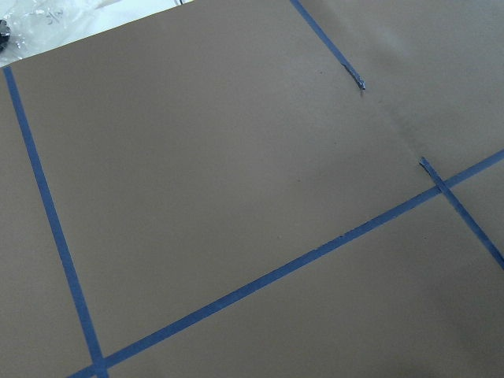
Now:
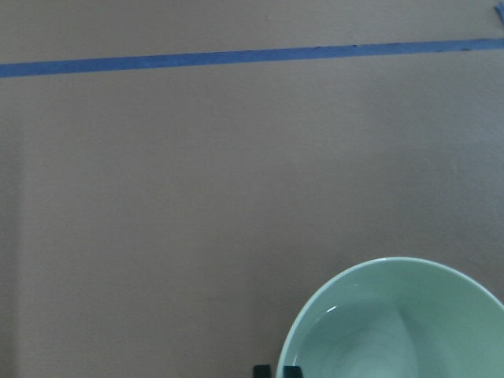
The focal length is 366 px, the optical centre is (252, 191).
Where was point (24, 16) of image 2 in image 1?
[146, 280]
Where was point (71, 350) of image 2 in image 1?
out of view
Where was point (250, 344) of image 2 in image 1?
out of view
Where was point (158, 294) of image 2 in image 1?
out of view
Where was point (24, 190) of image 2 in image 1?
out of view
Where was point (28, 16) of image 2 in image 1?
[149, 280]
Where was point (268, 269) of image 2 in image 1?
out of view
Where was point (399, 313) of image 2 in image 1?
out of view
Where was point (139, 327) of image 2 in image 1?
out of view
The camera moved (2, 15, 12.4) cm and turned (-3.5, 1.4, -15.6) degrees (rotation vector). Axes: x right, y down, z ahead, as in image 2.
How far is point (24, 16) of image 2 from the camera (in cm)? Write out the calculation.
Same point in image 1: (146, 280)
Lens distortion: small
With the camera's turn undone = (146, 280) rotated by (3.5, -1.4, 15.6) degrees = (120, 225)
Shift in y = 225 - 16 = 209 px
Pixels from centre = 225 - 191 = 34 px
Depth = (focal length * move down - pixels from centre * move ahead) / shift = (366 * 15 - 34 * 12.4) / 209 = (5490 - 421.6) / 209 = 5068.4 / 209 = 24.3 cm
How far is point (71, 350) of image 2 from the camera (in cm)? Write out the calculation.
Same point in image 1: out of view, so can't triangulate
Depth: about 18.3 cm
